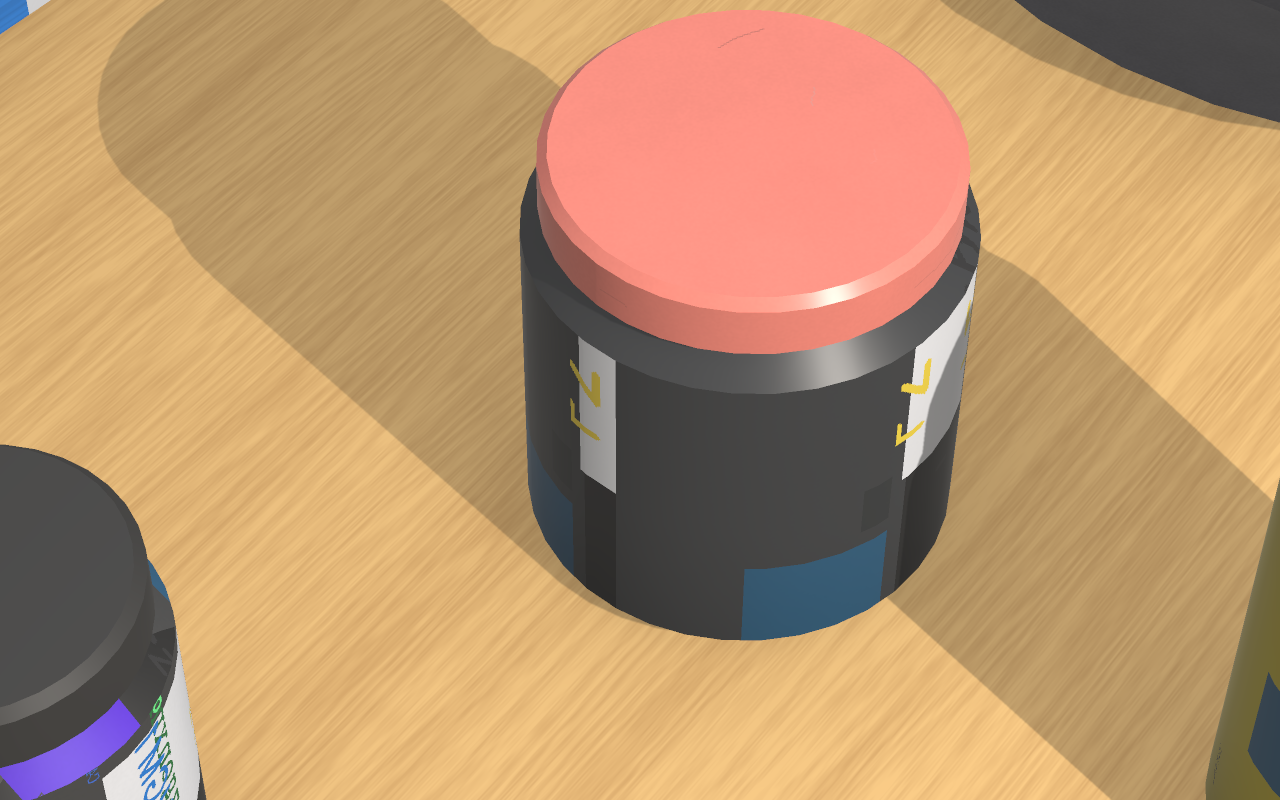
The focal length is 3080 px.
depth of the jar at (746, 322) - 55.7 centimetres
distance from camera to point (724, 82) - 59.3 centimetres
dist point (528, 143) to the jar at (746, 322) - 18.2 centimetres
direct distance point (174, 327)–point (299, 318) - 2.8 centimetres
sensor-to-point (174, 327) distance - 68.7 centimetres
